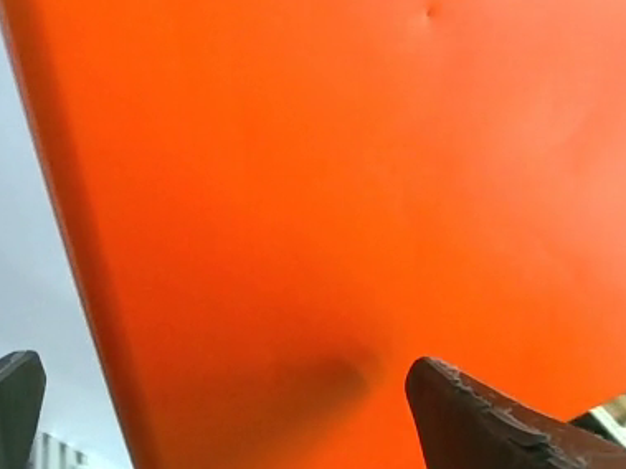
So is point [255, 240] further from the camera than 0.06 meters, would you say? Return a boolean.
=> True
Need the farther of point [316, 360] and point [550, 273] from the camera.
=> Point [550, 273].
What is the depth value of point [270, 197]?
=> 0.125 meters.
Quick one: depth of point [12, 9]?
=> 0.095 meters.
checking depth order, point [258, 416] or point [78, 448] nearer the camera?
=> Point [258, 416].
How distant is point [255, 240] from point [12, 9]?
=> 0.058 meters.
